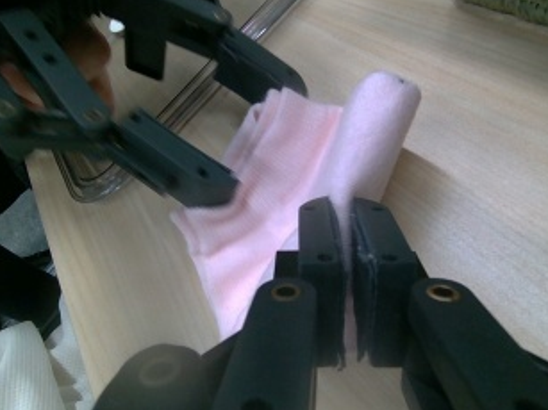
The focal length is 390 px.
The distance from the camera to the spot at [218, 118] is 0.206 meters.
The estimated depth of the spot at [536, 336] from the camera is 0.097 meters.
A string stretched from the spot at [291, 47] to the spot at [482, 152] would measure 0.117 meters.
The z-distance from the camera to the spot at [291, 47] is 0.201 meters.
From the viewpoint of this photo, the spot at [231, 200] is 0.128 meters away.
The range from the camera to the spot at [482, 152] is 0.126 meters.
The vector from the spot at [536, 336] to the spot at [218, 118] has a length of 0.167 meters.
